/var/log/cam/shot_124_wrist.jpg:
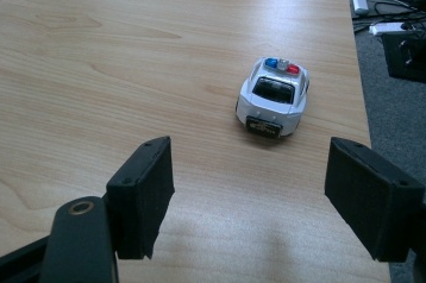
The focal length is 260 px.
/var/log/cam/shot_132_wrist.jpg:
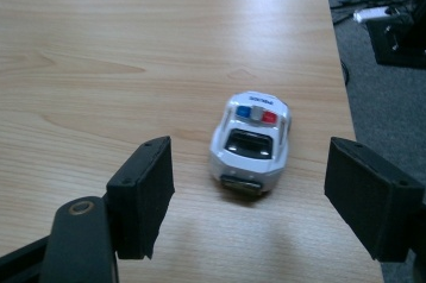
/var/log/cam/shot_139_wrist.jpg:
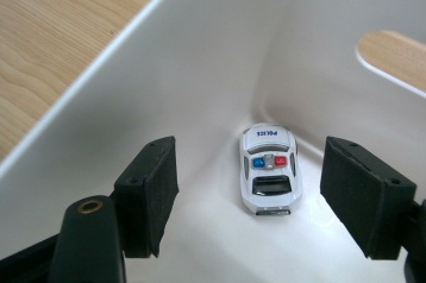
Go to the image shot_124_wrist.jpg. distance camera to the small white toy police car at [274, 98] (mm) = 151
